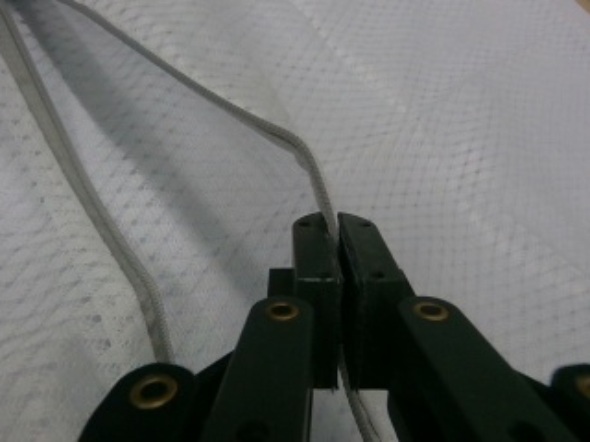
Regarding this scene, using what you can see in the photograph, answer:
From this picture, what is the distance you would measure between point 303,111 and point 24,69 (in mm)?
103

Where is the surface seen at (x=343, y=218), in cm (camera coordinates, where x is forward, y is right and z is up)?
(10.9, 1.3, 0.1)

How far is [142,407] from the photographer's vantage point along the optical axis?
0.173ft

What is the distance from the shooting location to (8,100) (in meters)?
0.132

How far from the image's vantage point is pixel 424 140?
0.185 m

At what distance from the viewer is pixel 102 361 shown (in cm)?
10.6

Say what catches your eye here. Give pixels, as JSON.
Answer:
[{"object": "grey band", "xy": [211, 100]}]

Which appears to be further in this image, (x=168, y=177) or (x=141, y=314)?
(x=168, y=177)

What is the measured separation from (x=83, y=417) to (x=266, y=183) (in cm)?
9.2

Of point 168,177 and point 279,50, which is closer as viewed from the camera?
point 168,177

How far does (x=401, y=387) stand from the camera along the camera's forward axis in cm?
7.0

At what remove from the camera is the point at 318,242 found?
9.4 centimetres

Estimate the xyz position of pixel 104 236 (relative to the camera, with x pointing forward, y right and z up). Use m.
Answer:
(0.123, -0.059, -0.005)

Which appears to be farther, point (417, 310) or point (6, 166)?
point (6, 166)

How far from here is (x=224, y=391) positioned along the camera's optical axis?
5.2cm

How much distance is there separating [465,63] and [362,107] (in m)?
0.083

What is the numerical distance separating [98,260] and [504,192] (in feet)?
0.561

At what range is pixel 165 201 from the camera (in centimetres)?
13.6
